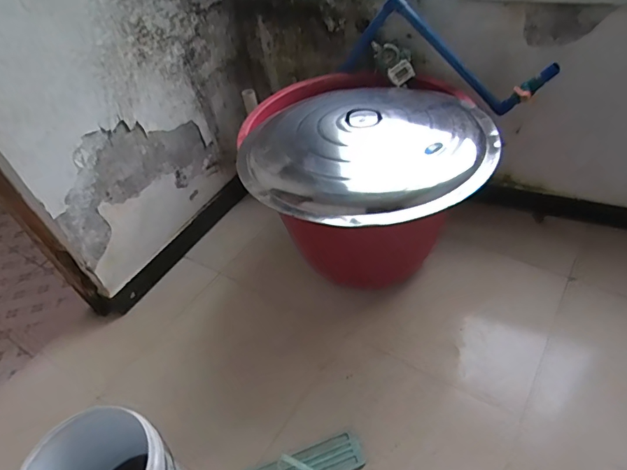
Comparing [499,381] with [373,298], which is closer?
[499,381]

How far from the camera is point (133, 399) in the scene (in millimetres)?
1634

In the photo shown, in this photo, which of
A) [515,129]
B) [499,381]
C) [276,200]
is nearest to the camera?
[276,200]

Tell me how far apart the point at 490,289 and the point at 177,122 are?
1.309m

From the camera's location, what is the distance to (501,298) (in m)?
1.596

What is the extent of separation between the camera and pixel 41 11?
1.178 meters

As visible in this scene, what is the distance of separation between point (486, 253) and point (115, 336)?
4.745 feet

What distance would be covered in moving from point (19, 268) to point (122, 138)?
95.6 centimetres

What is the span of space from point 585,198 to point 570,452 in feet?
2.908

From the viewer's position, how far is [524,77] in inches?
56.14

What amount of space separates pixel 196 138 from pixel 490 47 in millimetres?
1112

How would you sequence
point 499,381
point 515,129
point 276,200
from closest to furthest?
point 276,200
point 499,381
point 515,129

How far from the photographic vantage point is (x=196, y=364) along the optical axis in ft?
5.546

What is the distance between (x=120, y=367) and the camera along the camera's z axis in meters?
1.685

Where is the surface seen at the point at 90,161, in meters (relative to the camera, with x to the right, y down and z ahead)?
(-0.689, -0.229, 1.419)

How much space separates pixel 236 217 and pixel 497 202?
1045 millimetres

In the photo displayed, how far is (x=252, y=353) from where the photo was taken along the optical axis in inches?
65.08

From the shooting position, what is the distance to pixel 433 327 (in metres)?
1.500

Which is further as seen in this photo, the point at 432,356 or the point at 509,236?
the point at 509,236

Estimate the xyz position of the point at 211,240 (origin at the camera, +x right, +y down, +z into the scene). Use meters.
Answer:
(-0.416, 0.024, 1.852)

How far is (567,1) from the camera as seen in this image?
1.277 metres

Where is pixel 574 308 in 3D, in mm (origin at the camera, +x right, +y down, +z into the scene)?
(901, 253, 1488)

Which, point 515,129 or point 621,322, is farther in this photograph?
point 515,129
